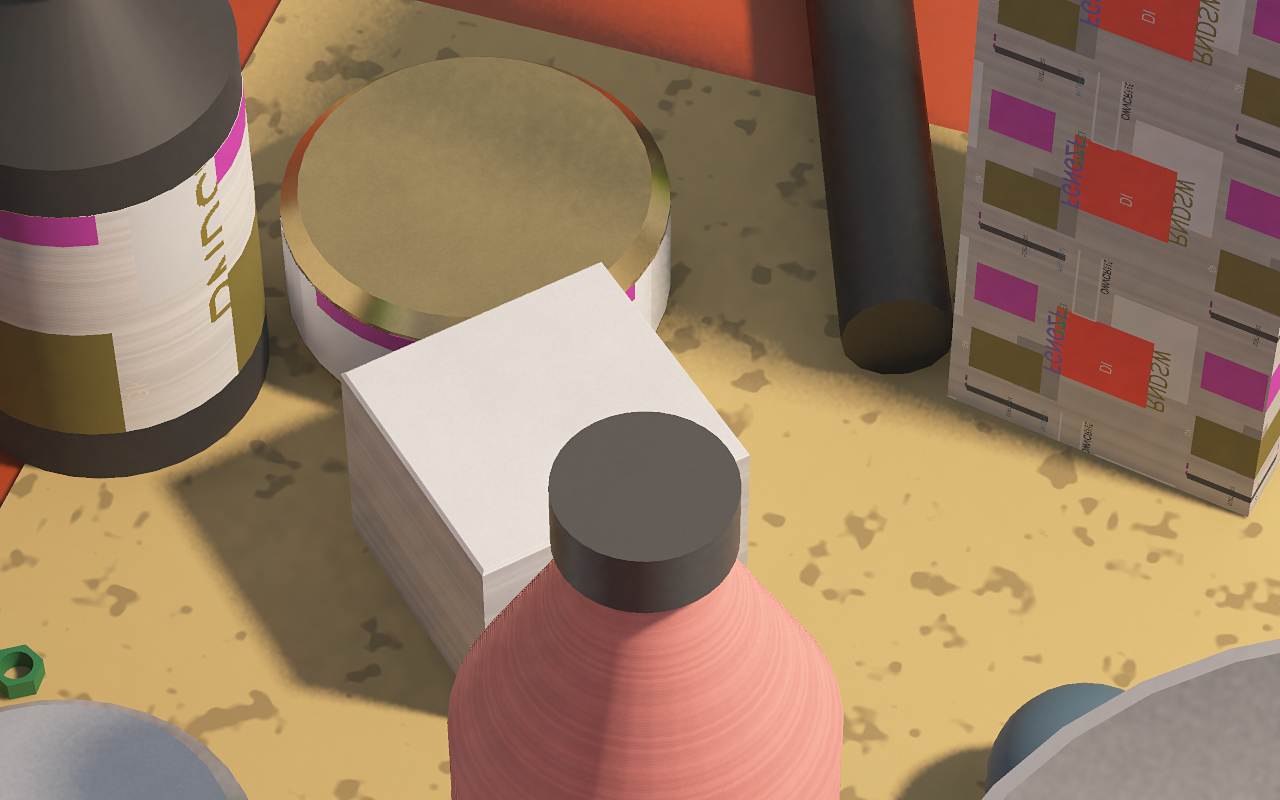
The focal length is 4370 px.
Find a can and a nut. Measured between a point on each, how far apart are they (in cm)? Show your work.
Can: pixel (465, 203), depth ≈ 94.3 cm
Nut: pixel (23, 683), depth ≈ 89.8 cm
Offset in the image plane ≈ 13.4 cm
Depth offset = 94.3 − 89.8 = 4.5 cm
Straight-line distance = √(offset in the image plane² + depth offset²) = √(13.4² + 4.5²) = 14.1 cm
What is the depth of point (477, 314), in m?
0.92
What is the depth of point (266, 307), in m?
0.97
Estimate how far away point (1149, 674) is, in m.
0.91
